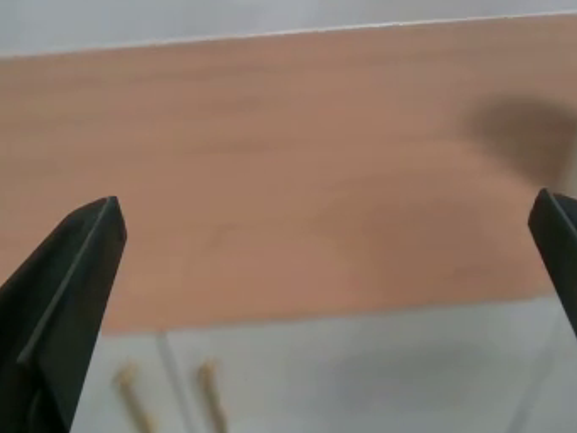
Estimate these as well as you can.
Pixel (388, 17) vs pixel (523, 149), which is nearer the lens?
Options: pixel (523, 149) | pixel (388, 17)
=> pixel (523, 149)
Pixel (19, 114) vs pixel (34, 235), which is nearer the lens?
Options: pixel (19, 114) | pixel (34, 235)
=> pixel (34, 235)
what is distance of pixel (329, 415) to the camera
Options: 65 centimeters | 113 centimeters
=> 65 centimeters
Distance, pixel (19, 114) to pixel (34, 235)?
Options: 15 centimeters | 29 centimeters | 8 centimeters
=> 29 centimeters
